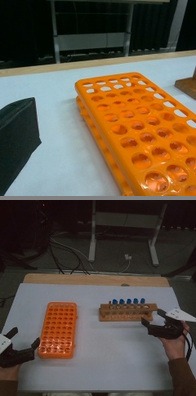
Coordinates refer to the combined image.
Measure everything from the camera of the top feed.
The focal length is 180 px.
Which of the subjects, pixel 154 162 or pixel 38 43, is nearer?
pixel 154 162

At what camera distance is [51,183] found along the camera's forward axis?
0.194 m

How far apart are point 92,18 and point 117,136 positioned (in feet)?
6.700

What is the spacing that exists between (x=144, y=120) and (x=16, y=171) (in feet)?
0.536

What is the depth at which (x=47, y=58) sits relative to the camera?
2190mm

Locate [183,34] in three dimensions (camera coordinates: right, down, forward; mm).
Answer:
(745, -552, 1503)

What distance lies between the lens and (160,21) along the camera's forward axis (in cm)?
250.3

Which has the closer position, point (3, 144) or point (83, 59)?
point (3, 144)

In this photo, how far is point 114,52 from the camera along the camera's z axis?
2.392 m

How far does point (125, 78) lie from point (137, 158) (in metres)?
0.174

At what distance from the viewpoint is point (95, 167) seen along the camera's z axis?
211mm

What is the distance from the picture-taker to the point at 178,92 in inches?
14.45

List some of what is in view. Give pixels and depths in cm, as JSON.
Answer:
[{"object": "orange rack", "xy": [147, 131], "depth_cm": 19.4}]

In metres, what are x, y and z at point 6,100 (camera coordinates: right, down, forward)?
(-0.164, 0.004, 0.329)

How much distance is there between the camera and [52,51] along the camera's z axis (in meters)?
2.236

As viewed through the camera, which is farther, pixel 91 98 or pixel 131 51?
pixel 131 51

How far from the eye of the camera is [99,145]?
0.703 ft

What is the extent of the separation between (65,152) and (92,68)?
10.73 inches
